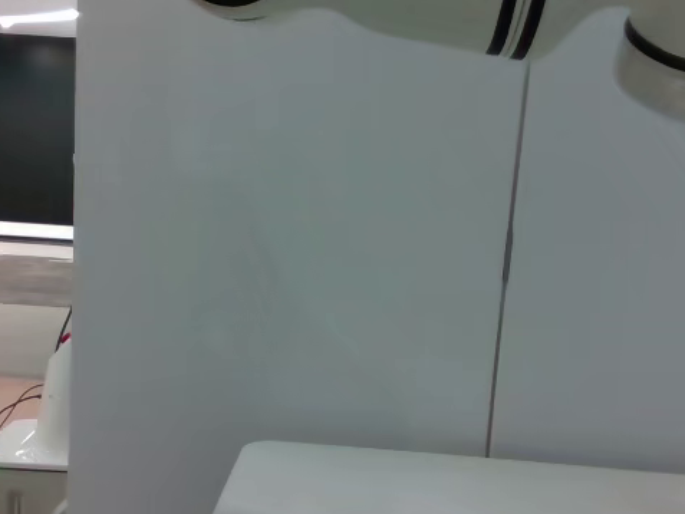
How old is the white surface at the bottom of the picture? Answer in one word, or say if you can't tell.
Unknown
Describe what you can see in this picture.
A large pale grey-white panel with a thin dark vertical seam fills most of the view, with white rounded parts with black bands at the top, a white surface at the bottom, and a dark screen-like rectangle and some cables at the left.
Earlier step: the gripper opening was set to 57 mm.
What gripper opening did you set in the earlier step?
The gripper opening was set to 57 mm.
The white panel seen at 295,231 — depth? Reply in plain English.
Its depth is about 73.3 centimetres.
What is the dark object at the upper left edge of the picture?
It is a flat, dark rectangular panel that looks like a screen.
